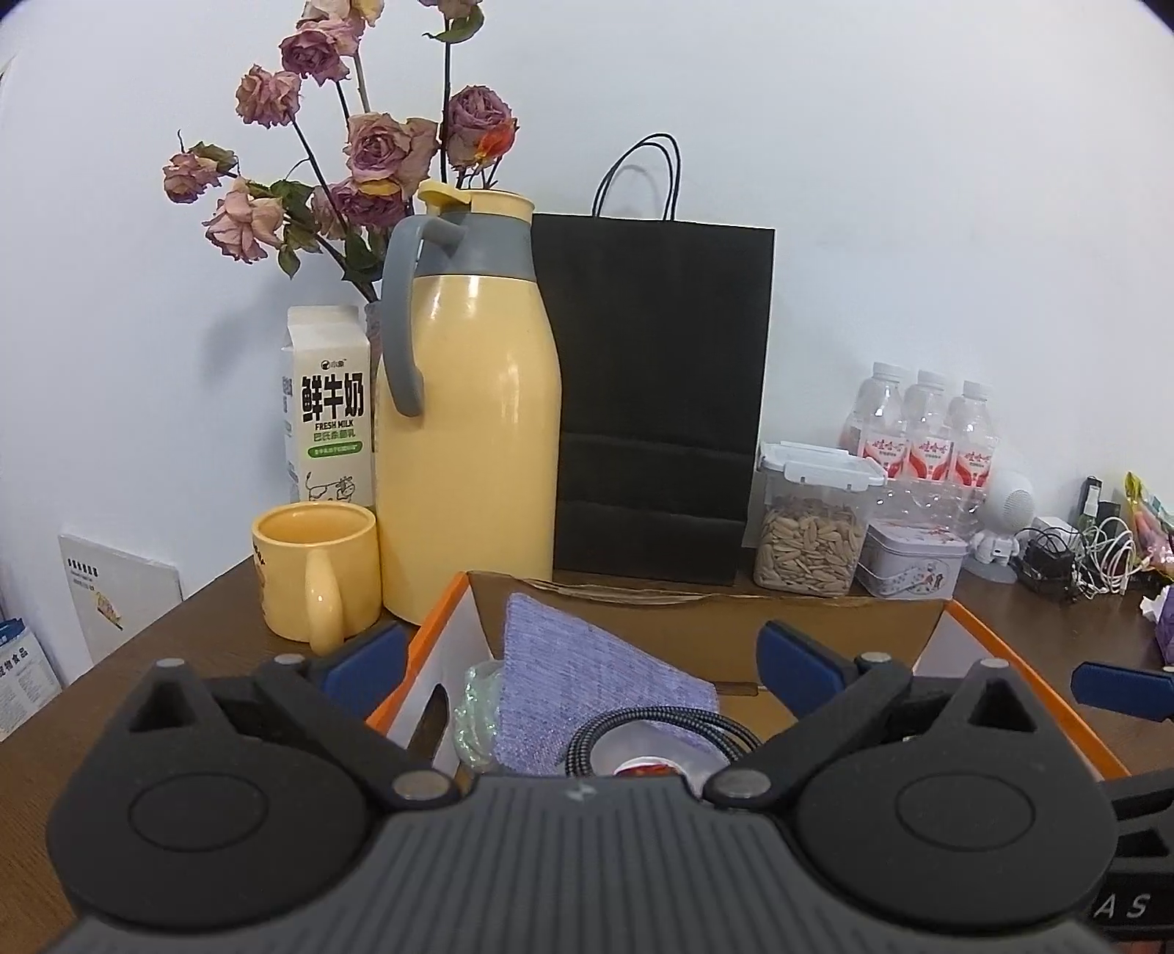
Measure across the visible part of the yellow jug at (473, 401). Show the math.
True size ≈ 13.2 cm
Opposite edges: (375, 402), (559, 401)
Size in pixels = √((559 − 375)² + (402 − 401)²) = 184 px
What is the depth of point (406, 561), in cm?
37.6
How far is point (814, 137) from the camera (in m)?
0.49
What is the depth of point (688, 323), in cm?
45.7
